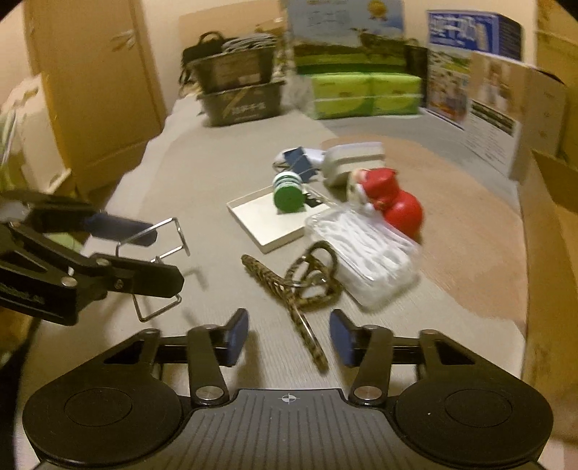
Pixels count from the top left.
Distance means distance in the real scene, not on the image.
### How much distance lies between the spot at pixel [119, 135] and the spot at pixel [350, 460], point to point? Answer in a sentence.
It comes to 1.991 meters.

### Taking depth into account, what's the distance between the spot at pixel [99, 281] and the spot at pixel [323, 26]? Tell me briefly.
Close to 0.600 meters.

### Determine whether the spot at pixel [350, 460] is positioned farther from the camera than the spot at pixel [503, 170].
nope

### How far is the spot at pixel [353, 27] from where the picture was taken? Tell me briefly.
0.423 meters from the camera.

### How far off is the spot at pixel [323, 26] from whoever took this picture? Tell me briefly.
Around 0.419 meters.

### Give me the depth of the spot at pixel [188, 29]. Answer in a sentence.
It's roughly 1.100 meters from the lens.

